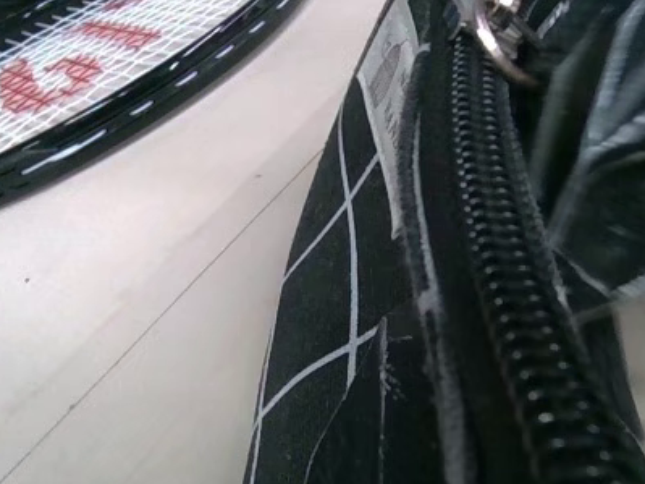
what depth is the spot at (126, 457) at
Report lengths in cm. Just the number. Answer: 17.4
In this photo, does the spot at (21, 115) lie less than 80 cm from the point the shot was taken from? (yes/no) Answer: yes
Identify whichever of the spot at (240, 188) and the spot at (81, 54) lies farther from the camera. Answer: spot at (81, 54)
